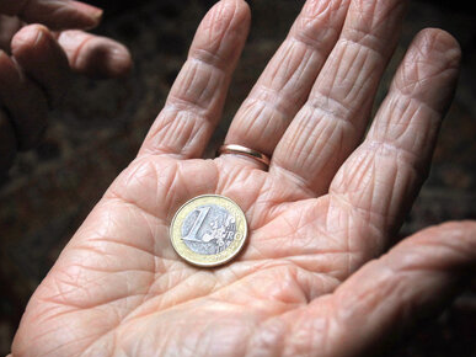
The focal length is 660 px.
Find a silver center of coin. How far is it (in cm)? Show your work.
Location: (208, 229)
Edge pixels: (182, 239), (235, 220)
Span in the image = sqrt((235 - 182)^2 + (239 - 220)^2) = 56 px
Physical span ≈ 1.6 cm
Depth = focal length * physical span / span in the image = 660 * 1.6 / 56 = 18.9 cm
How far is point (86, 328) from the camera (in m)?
0.17
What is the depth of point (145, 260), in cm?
18.7
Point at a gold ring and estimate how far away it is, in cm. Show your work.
Location: (245, 153)
Edge pixels: (220, 147), (269, 159)
Span in the image = sqrt((269 - 220)^2 + (159 - 147)^2) = 50 px
Physical span ≈ 1.6 cm
Depth = focal length * physical span / span in the image = 660 * 1.6 / 50 = 21.1 cm
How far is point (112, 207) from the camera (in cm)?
19.5
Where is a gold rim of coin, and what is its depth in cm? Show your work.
Location: (223, 252)
Edge pixels: (169, 236), (246, 224)
Span in the image = sqrt((246 - 169)^2 + (236 - 224)^2) = 78 px
Physical span ≈ 2.3 cm
Depth = focal length * physical span / span in the image = 660 * 2.3 / 78 = 19.5 cm
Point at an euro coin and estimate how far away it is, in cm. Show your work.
Location: (208, 230)
Edge pixels: (171, 241), (245, 219)
Span in the image = sqrt((245 - 171)^2 + (241 - 219)^2) = 77 px
Physical span ≈ 2.3 cm
Depth = focal length * physical span / span in the image = 660 * 2.3 / 77 = 19.7 cm
